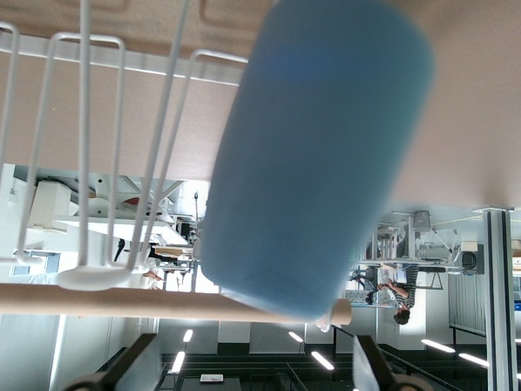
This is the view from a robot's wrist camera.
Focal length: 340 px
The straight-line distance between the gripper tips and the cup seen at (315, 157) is 3.7 in.
